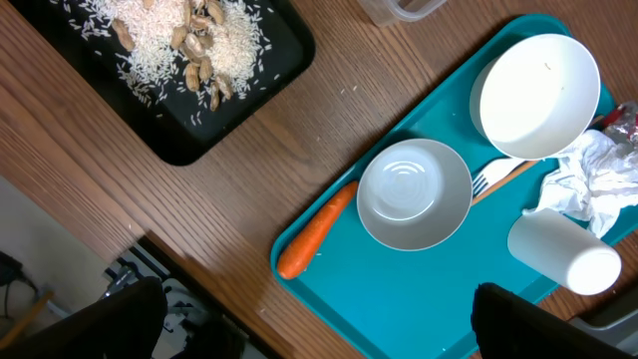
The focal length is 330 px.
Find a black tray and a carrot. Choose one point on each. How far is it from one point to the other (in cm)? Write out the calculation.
Black tray: at (180, 140), depth ~ 34.4 cm
Carrot: at (297, 255), depth ~ 36.0 cm
Difference in the image plane ~ 17.7 cm
Depth difference = 36.0 - 34.4 = 1.6 cm
Straight-line distance = sqrt(difference in the image plane**2 + depth difference**2) = sqrt(17.7**2 + 1.6**2) = 17.8 cm
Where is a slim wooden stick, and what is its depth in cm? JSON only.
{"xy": [516, 173], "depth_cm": 37.5}
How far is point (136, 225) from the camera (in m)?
0.368
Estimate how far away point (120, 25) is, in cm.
30.9
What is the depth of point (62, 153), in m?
0.341
